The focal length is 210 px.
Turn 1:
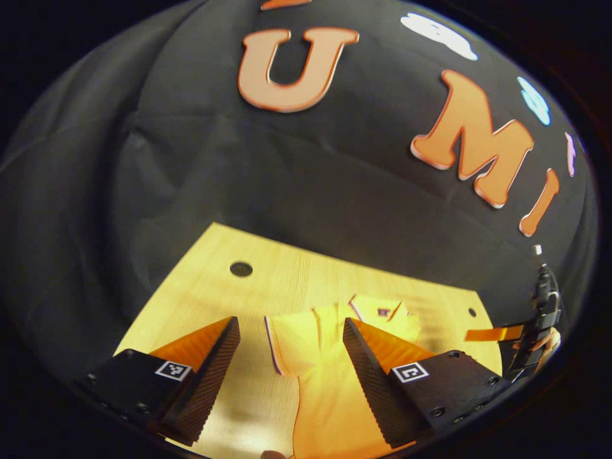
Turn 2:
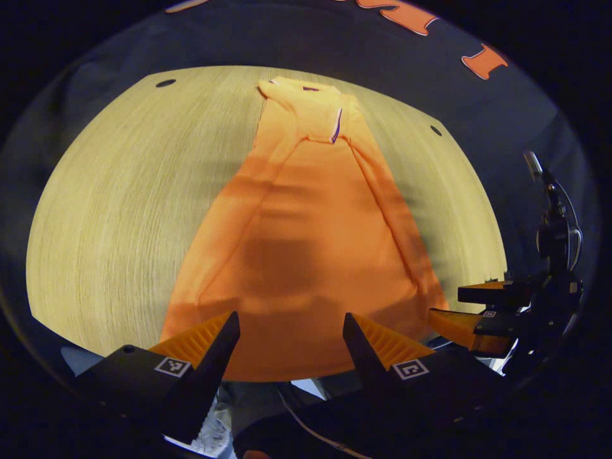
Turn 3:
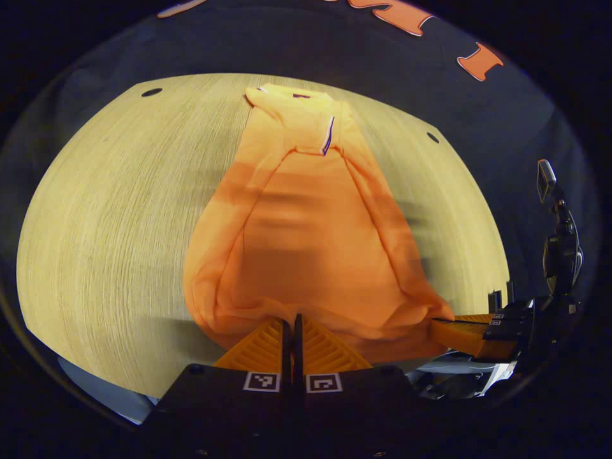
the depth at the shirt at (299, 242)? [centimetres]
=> 22 cm
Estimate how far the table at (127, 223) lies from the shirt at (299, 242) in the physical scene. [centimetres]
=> 20 cm
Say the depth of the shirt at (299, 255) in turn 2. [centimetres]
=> 22 cm
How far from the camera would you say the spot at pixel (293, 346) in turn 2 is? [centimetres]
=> 18 cm
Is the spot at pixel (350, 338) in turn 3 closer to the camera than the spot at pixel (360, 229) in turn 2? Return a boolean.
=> true
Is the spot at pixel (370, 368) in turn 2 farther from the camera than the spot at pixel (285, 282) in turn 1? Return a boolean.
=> false
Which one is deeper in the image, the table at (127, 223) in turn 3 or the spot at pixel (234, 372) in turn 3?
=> the table at (127, 223) in turn 3
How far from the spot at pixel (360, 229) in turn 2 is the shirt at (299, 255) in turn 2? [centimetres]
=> 9 cm
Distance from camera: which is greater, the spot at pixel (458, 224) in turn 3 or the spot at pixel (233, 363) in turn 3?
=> the spot at pixel (458, 224) in turn 3
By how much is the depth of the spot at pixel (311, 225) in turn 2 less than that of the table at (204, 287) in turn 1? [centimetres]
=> 14 cm
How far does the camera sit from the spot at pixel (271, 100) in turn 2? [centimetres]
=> 34 cm
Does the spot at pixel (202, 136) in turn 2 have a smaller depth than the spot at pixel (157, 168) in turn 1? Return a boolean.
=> true
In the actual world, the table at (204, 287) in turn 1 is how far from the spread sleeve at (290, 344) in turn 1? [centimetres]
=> 22 cm
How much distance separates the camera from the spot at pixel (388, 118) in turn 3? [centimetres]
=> 48 cm
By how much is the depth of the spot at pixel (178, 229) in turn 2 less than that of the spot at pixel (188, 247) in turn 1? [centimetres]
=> 42 cm
